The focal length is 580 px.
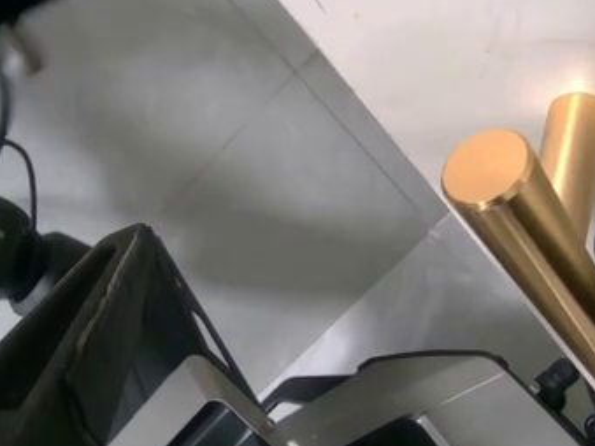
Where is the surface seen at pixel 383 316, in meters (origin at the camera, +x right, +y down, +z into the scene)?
(0.170, 0.185, 1.110)

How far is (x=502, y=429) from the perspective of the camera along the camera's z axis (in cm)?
59.9

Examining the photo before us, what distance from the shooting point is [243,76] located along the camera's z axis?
0.73 m

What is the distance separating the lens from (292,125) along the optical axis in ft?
2.62

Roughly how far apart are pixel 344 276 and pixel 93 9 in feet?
1.96

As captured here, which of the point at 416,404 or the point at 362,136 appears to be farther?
the point at 362,136

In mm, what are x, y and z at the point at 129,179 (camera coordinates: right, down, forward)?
(-218, -54, 777)

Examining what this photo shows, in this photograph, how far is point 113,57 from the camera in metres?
0.67

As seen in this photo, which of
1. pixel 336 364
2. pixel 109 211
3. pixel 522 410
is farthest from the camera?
pixel 336 364

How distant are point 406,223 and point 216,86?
43.7 cm

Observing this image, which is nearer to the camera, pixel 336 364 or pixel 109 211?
pixel 109 211

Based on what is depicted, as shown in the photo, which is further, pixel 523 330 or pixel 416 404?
pixel 523 330

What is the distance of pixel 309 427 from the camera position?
0.72 metres

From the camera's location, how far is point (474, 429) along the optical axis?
612mm

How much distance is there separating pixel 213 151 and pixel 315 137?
0.14m

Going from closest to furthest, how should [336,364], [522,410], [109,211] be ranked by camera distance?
[522,410] < [109,211] < [336,364]

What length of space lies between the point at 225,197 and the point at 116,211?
14.9 cm

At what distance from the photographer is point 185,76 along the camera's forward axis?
704 mm

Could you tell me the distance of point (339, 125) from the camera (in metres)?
0.83

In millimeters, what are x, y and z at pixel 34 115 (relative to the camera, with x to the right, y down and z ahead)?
(-301, -123, 694)

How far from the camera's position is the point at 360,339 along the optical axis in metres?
1.13

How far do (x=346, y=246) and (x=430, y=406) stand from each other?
1.283 feet

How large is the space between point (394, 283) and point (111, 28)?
693 millimetres
